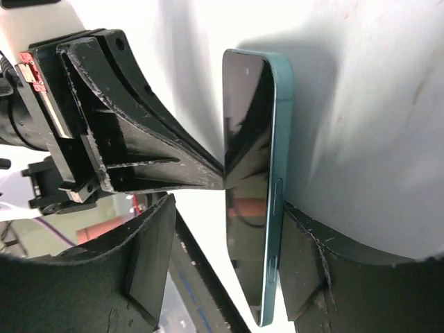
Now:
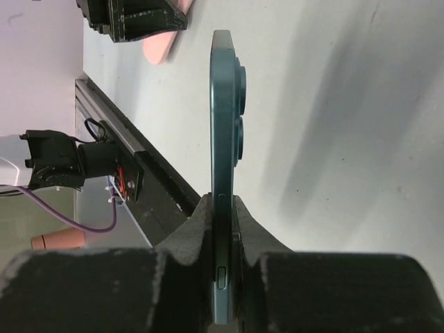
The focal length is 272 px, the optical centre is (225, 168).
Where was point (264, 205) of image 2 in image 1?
hidden
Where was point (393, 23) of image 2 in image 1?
out of view
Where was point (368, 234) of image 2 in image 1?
out of view
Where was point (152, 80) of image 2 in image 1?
hidden
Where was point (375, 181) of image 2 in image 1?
out of view
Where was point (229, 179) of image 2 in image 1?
moved
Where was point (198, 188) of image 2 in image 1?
[197, 238]
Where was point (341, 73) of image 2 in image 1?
[355, 178]
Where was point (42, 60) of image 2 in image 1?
hidden
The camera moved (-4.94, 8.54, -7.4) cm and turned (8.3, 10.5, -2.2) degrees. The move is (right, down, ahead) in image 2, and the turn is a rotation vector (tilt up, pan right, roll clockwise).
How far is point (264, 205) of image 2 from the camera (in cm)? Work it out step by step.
Same point in image 1: hidden, so can't triangulate
Estimated depth ≈ 25.4 cm
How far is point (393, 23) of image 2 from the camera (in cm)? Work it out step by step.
Same point in image 1: out of view, so can't triangulate
Estimated depth ≈ 15.7 cm
